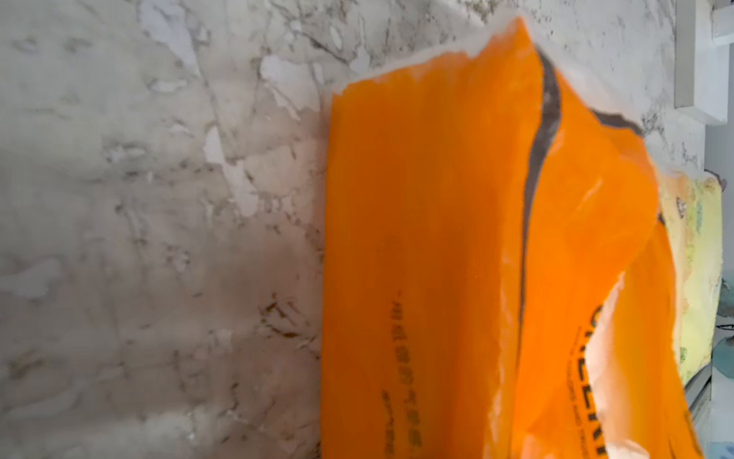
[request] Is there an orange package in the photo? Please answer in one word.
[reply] Yes
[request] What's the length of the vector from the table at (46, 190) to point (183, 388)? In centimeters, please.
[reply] That's roughly 4.4 centimeters.
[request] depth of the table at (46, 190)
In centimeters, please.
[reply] Its depth is about 9.2 centimeters.
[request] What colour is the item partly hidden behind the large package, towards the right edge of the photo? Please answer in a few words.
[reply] Pale yellow-green
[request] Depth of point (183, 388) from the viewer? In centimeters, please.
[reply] Close to 10.5 centimeters.
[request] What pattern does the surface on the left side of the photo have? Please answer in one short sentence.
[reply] It has a marble-like pattern with pale patches and brownish veins.
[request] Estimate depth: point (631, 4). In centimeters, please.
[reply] Roughly 26.0 centimeters.
